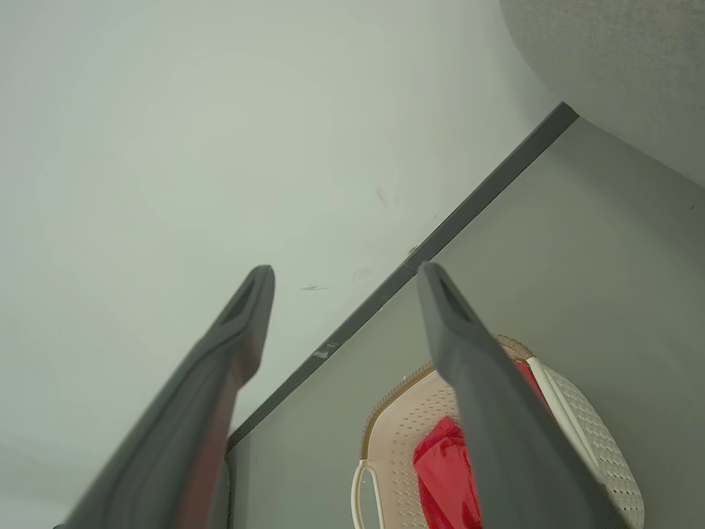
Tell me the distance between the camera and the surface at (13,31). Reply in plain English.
The depth is 0.390m.

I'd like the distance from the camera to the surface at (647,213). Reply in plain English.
The depth is 0.463m.

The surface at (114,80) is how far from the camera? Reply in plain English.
Roughly 0.449m.

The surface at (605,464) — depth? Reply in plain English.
Looks like 0.307m.

